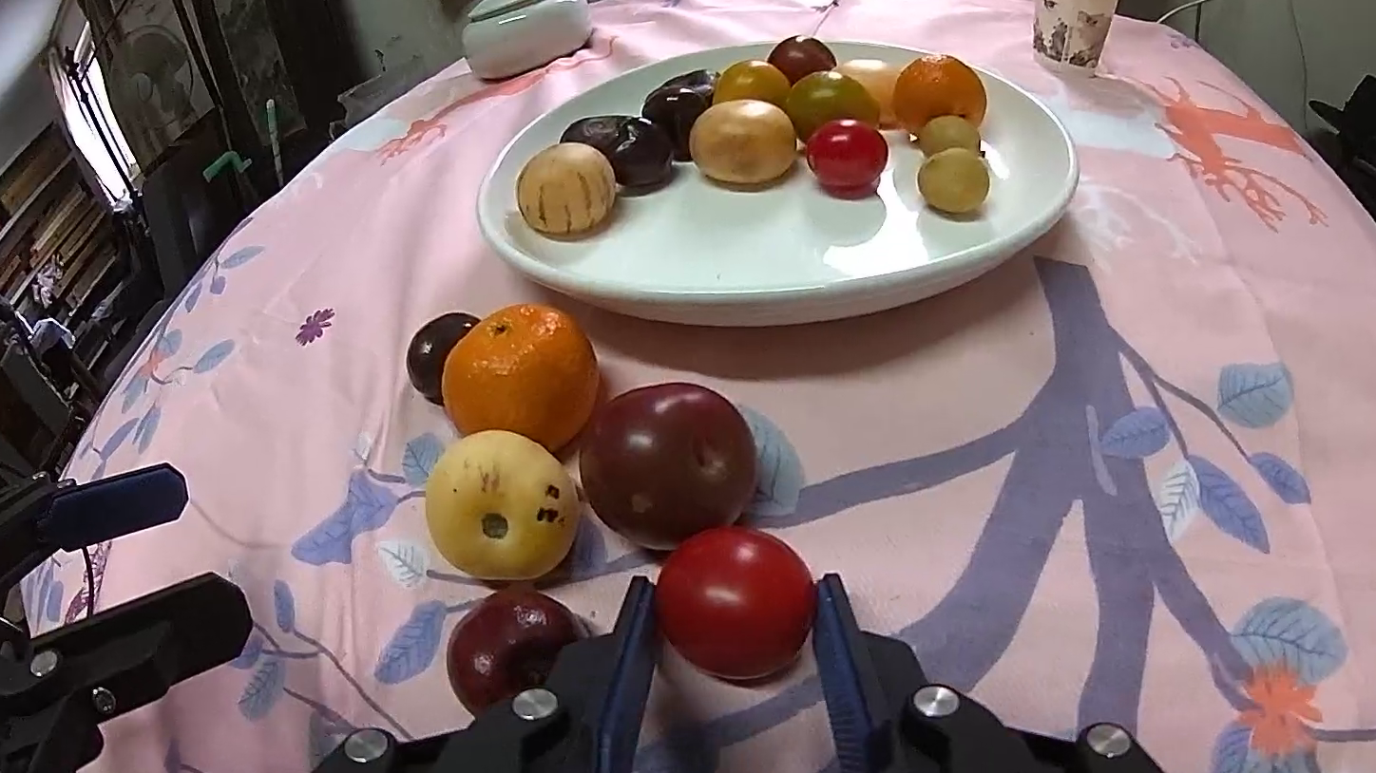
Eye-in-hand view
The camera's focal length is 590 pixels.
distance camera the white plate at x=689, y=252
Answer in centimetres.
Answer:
The depth is 21.2 centimetres.
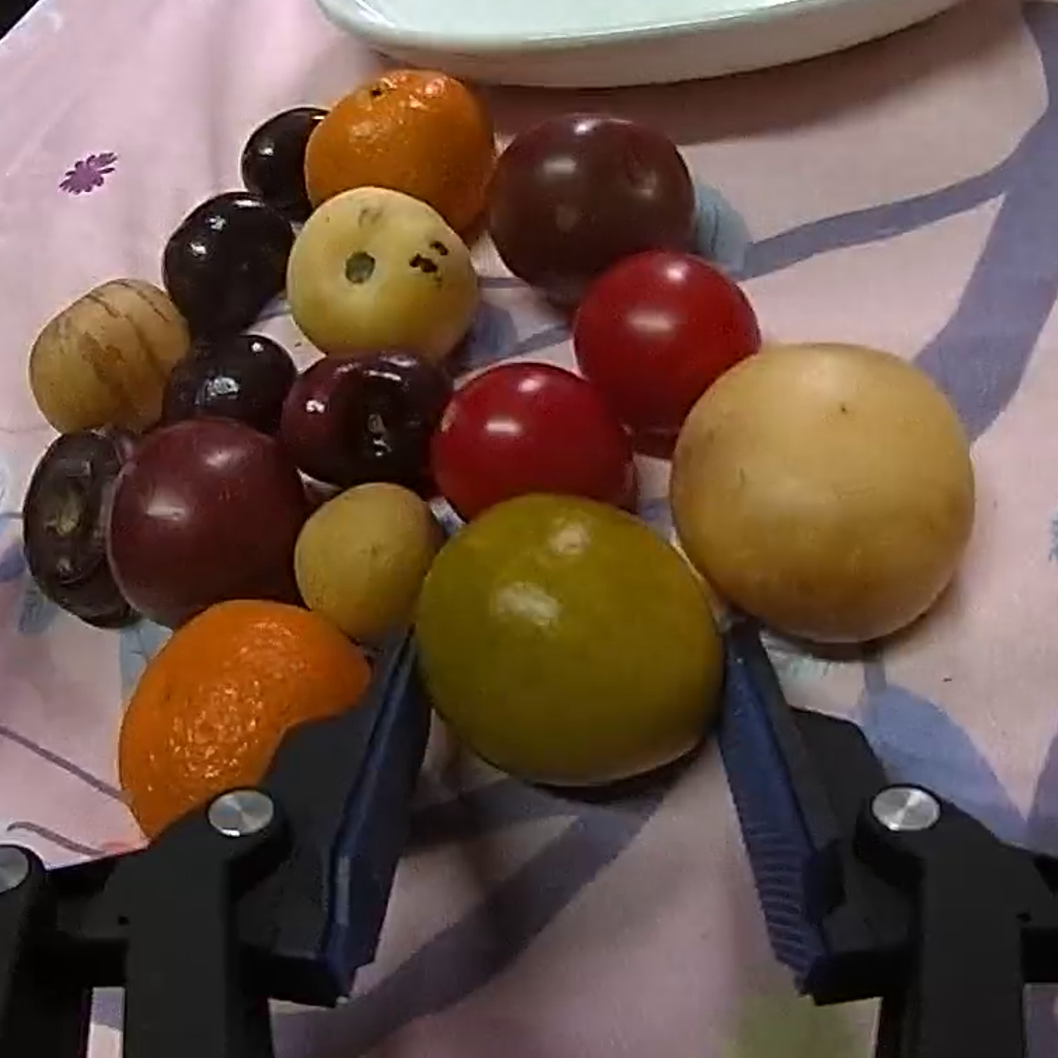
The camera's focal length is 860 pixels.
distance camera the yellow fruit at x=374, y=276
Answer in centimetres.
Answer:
The depth is 15.9 centimetres.
